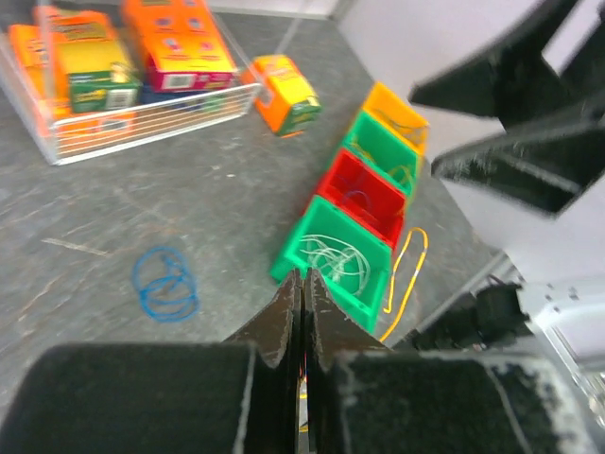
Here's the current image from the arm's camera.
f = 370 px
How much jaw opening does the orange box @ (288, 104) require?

Looks like 9.9 cm.

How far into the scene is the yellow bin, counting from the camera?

Its depth is about 77.6 cm.

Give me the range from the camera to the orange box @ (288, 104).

60.4 cm or so.

